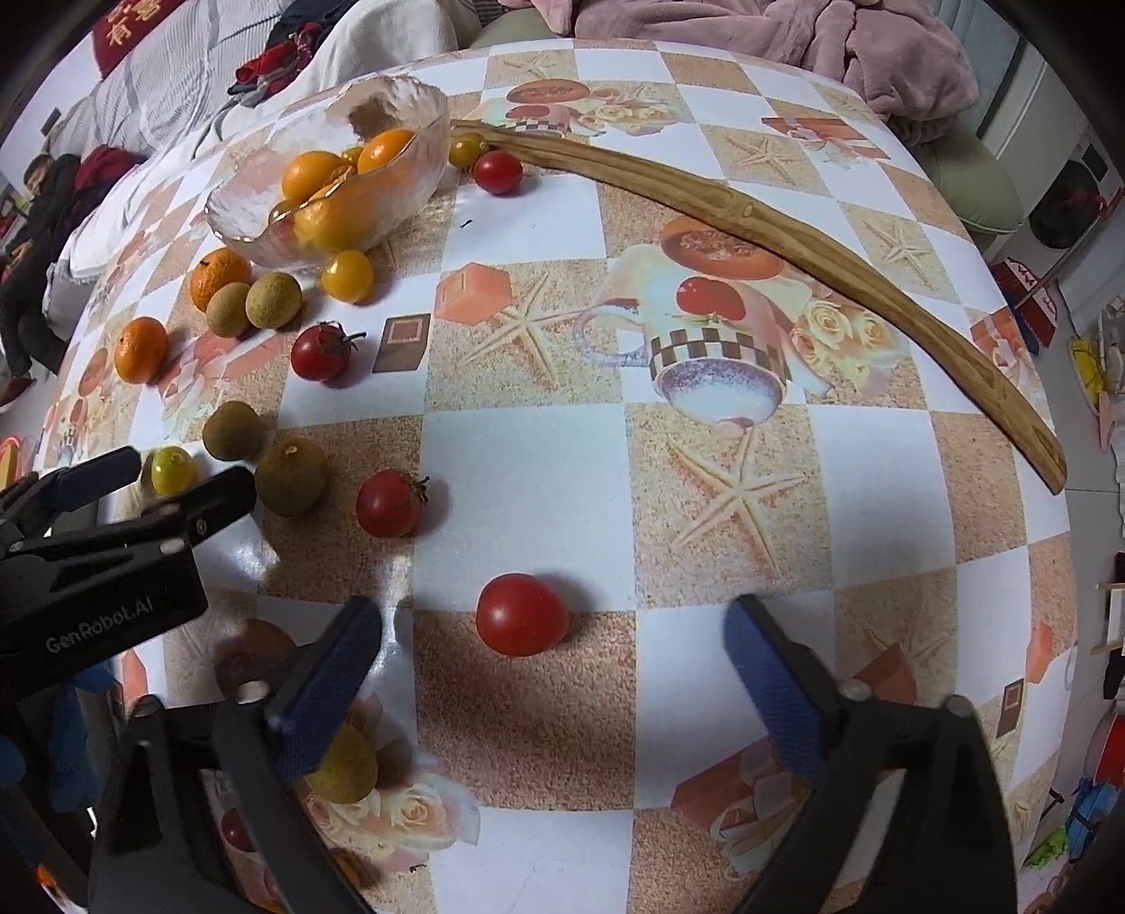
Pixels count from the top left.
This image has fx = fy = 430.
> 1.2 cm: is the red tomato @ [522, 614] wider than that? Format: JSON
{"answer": true}
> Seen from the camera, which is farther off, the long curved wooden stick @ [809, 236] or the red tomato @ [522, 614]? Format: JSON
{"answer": "long curved wooden stick"}
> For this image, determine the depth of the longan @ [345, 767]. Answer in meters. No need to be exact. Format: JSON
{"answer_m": 0.10}
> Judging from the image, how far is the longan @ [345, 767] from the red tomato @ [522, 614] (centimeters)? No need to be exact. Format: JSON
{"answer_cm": 7}
